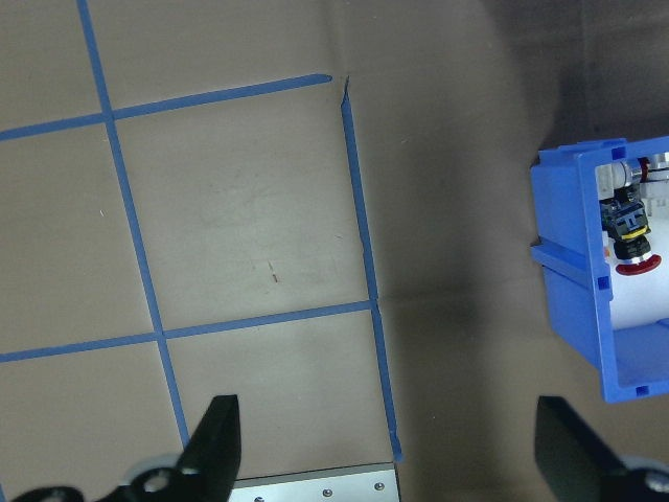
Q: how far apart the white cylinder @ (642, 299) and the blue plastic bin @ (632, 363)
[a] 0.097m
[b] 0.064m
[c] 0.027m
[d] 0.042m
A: [a] 0.097m
